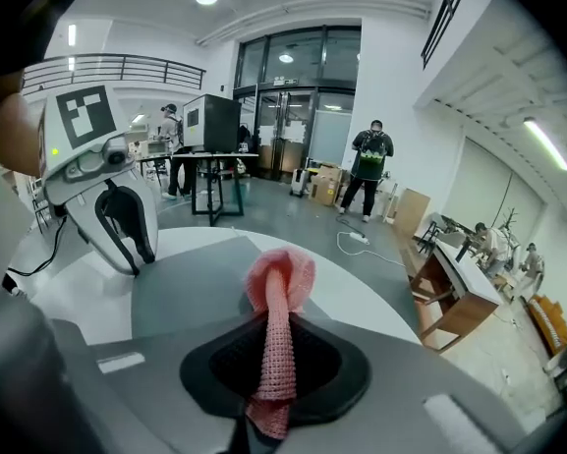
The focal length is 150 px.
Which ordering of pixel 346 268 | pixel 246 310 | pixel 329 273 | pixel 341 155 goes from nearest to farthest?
pixel 246 310 < pixel 329 273 < pixel 346 268 < pixel 341 155

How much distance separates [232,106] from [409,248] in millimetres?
3132

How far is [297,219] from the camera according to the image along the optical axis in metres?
2.061

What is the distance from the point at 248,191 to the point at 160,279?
3054mm

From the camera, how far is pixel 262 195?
9.466 ft

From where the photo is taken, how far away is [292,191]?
3.178 meters

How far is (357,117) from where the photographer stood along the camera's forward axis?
101.46 inches

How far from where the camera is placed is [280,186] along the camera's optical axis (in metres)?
3.733

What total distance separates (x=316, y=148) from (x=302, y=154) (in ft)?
1.375

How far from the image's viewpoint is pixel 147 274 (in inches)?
4.87

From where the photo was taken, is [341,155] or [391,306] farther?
[341,155]

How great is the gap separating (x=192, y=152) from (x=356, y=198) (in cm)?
275.8

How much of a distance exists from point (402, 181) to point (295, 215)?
252.2 centimetres

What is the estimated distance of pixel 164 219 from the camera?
157.5cm

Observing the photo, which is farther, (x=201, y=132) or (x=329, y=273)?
(x=201, y=132)

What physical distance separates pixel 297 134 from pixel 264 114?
1194 mm

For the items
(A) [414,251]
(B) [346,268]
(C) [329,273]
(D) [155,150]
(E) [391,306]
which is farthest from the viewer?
(A) [414,251]

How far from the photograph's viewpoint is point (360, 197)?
2689 millimetres

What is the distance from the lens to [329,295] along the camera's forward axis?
0.153 metres

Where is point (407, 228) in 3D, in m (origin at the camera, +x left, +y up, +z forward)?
(-2.768, 0.008, 2.769)

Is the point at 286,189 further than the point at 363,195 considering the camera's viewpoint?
Yes

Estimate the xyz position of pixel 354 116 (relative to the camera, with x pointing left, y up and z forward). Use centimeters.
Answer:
(-149.6, 235.4, 259.7)

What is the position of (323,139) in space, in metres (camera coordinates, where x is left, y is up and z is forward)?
(-1.013, 2.215, 3.391)
